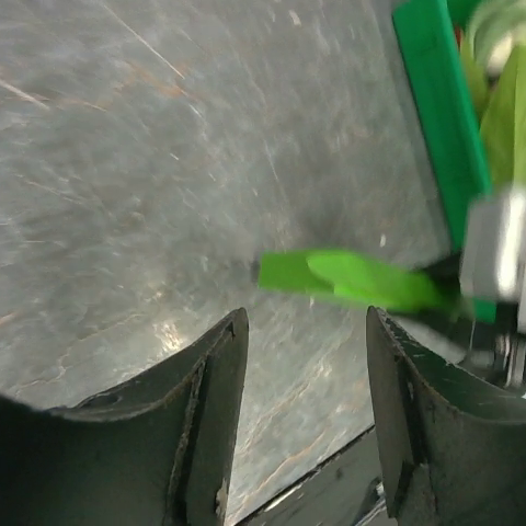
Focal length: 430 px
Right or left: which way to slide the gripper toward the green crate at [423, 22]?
right
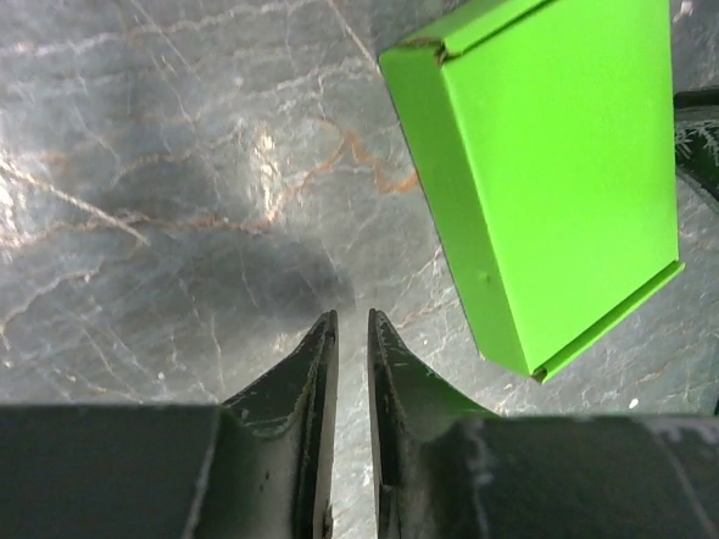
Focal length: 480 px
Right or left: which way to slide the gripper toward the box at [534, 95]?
right
